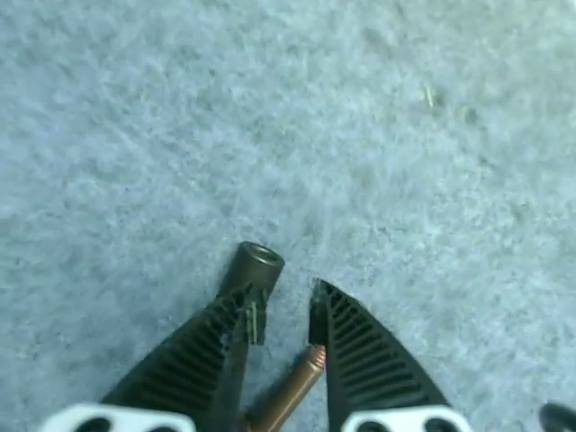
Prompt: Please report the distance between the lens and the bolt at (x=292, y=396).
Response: I'd estimate 16 centimeters.

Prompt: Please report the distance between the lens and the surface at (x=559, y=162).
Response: I'd estimate 15 centimeters.

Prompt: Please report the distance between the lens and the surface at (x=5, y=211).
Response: I'd estimate 16 centimeters.

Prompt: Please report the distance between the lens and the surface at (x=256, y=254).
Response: I'd estimate 14 centimeters.

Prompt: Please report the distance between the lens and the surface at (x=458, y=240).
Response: I'd estimate 16 centimeters.

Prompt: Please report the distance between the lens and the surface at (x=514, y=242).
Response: I'd estimate 16 centimeters.

